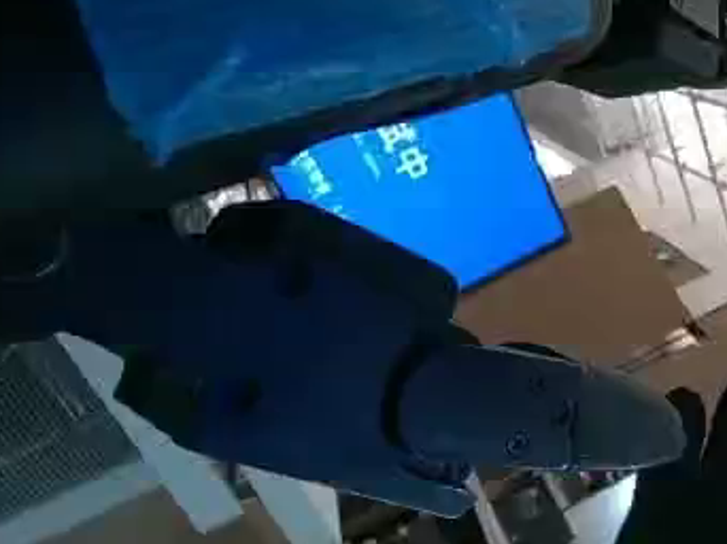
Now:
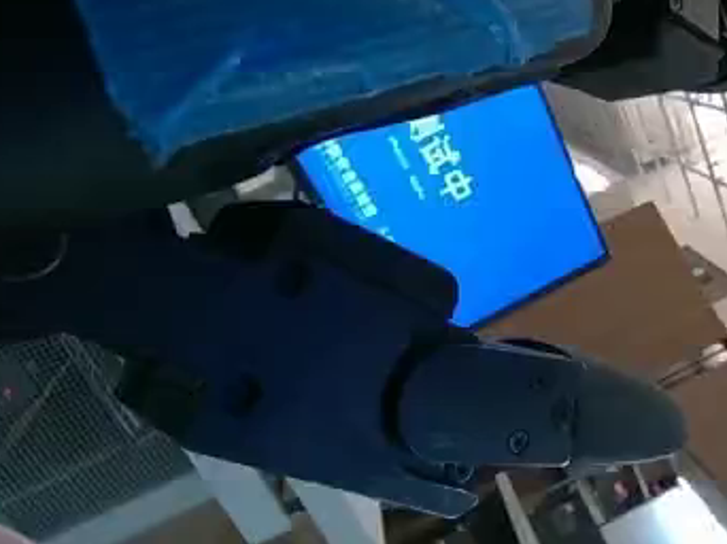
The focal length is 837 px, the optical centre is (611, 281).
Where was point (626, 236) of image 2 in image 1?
[589, 221]
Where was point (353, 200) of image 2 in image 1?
[306, 178]
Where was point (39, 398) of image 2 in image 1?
out of view
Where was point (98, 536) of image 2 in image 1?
[40, 525]
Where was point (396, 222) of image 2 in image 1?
[351, 200]
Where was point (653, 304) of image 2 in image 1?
[617, 289]
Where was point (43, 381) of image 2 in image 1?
out of view
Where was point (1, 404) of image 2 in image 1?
out of view
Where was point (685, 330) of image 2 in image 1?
[649, 314]
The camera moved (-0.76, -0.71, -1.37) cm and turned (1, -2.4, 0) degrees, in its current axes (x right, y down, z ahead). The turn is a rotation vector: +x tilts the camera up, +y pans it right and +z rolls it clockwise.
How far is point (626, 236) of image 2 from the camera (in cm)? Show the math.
In image 1: (589, 221)
Lens distortion: small
Corrected for the turn = (589, 221) rotated by (-1, 2.4, 0) degrees = (624, 236)
Disparity in x = 624 - 626 = -2 px, too small to triangulate
Estimated depth ≈ 406.9 cm
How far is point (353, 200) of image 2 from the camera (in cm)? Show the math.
In image 1: (306, 178)
Lens distortion: small
Corrected for the turn = (306, 178) rotated by (-1, 2.4, 0) degrees = (346, 194)
Disparity in x = 346 - 353 = -7 px, too small to triangulate
Estimated depth ≈ 119.8 cm
